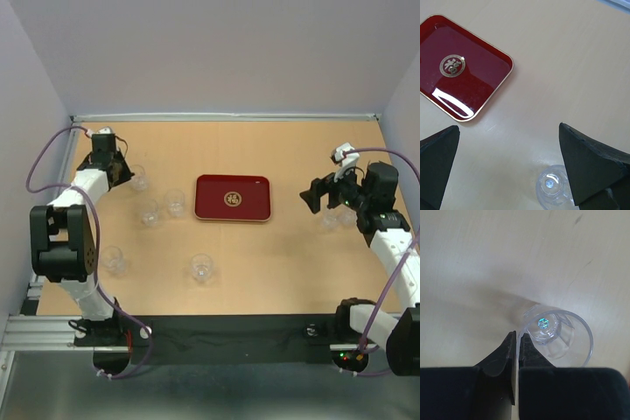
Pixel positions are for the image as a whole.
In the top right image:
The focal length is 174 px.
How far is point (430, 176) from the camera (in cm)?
9.8
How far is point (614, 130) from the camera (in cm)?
32.3
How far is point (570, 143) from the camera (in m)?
0.119
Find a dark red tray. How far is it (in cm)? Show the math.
Position in the image: (483, 83)
Edges: (425, 95), (472, 34)
Apparent size = √((472 − 425)² + (95 − 34)²) = 77 px
Real size ≈ 16.9 cm
Depth = focal length × real size ÷ apparent size = 174 × 16.9 ÷ 77 = 38.2 cm
